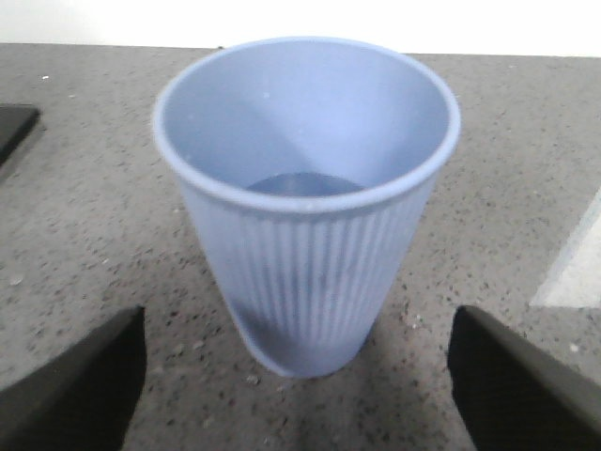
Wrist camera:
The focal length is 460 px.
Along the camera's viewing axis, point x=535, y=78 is 348 millimeters out.
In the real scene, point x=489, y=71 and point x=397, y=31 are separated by 77 millimeters, point to point.
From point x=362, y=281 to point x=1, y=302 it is 173 millimeters.
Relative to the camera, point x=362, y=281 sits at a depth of 129 millimeters.
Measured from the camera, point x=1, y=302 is 208 millimeters away.
